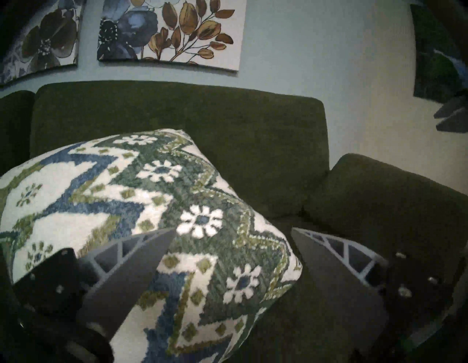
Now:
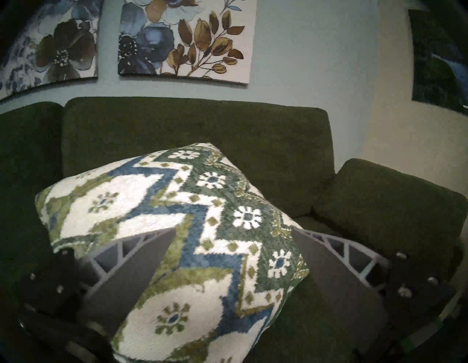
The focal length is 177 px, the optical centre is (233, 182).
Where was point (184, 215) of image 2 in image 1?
[107, 216]
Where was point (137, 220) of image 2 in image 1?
[51, 218]
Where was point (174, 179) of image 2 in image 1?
[108, 169]
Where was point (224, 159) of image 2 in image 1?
[190, 147]
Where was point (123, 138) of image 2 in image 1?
[87, 125]
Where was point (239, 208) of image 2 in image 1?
[191, 208]
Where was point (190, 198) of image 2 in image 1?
[122, 193]
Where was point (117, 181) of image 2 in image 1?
[45, 171]
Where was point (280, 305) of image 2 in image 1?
[242, 334]
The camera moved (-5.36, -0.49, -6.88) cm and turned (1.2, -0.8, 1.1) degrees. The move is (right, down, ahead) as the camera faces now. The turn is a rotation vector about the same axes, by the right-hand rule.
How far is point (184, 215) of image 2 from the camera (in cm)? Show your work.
Match in image 1: (107, 216)
Lens distortion: too large to triangulate
Estimated depth ≈ 22.6 cm
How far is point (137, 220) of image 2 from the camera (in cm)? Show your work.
Match in image 1: (51, 218)
Lens distortion: too large to triangulate
Estimated depth ≈ 20.5 cm
